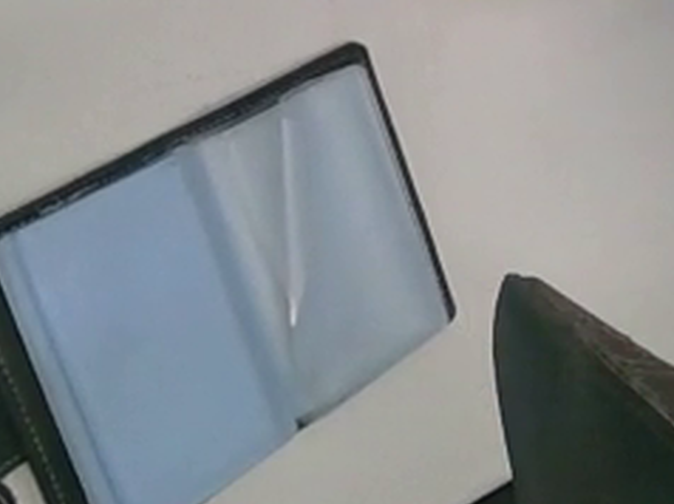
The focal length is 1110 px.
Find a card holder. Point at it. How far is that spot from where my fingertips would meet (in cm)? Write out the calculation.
Where the fingertips would meet: pixel (233, 287), depth ≈ 15.0 cm
Card holder: pixel (227, 281), depth ≈ 32.5 cm
Forward = object depth - fingertip depth = 32.5 - 15.0 = 17.5 cm
Right of the fingertips ≈ -0.7 cm
Down from the fingertips ≈ 1.7 cm
Distance = √(forward² + right² + down²) = √(17.5² + (-0.7)² + 1.7²) = 17.6 cm
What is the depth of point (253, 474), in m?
0.340
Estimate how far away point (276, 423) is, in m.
0.335
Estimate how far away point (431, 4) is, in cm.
39.3
